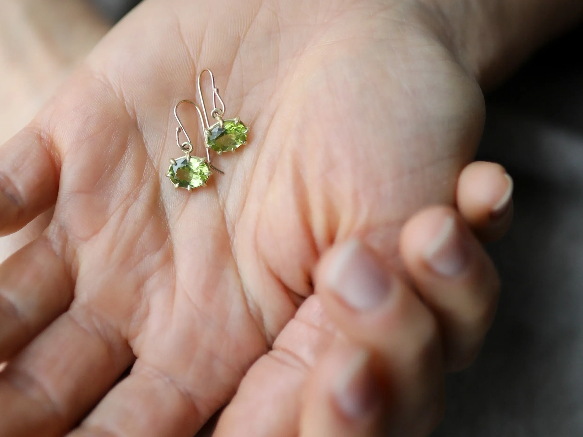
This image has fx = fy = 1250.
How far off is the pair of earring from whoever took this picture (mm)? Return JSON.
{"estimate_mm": 284}
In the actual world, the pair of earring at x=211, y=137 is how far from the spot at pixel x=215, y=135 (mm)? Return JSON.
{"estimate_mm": 1}
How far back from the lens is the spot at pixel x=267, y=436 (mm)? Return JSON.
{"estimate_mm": 245}
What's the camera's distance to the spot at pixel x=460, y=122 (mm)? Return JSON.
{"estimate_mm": 267}
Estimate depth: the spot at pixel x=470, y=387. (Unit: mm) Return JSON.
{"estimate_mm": 304}
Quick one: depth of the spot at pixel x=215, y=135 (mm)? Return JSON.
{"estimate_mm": 284}
